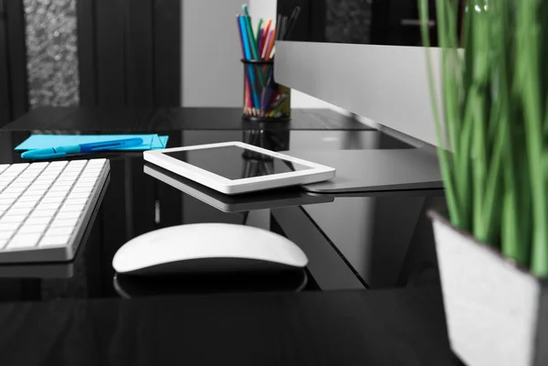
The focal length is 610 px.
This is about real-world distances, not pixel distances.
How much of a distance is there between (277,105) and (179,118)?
0.68ft

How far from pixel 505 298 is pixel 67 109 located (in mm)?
1338

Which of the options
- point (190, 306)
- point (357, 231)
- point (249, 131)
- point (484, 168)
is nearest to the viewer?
point (484, 168)

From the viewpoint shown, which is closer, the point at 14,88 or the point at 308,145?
the point at 308,145

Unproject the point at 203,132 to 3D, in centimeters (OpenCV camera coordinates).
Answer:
(-13, -9, 109)

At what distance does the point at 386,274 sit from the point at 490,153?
0.18m

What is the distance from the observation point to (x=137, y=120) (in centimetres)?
124

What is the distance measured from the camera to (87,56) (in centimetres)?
245

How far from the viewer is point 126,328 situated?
1.05 ft

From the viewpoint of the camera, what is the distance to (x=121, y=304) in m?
0.35

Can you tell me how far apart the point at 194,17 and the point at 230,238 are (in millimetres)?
2198

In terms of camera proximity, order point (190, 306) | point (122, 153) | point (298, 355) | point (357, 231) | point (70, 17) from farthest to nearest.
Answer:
point (70, 17) > point (122, 153) > point (357, 231) > point (190, 306) > point (298, 355)

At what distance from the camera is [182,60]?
8.26 feet

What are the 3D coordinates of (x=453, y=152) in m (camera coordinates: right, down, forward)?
(0.08, -0.01, 0.27)

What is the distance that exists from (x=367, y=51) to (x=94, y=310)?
441 mm

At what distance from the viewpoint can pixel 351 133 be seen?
3.71 ft

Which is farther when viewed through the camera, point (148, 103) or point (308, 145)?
point (148, 103)

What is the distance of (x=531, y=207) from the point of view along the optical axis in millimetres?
232

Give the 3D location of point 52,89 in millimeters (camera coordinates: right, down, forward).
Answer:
(-894, -378, 2471)

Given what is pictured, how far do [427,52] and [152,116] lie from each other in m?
1.08

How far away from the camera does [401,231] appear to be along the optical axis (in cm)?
51

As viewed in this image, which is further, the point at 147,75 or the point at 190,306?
the point at 147,75

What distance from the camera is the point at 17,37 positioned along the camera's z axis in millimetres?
2393
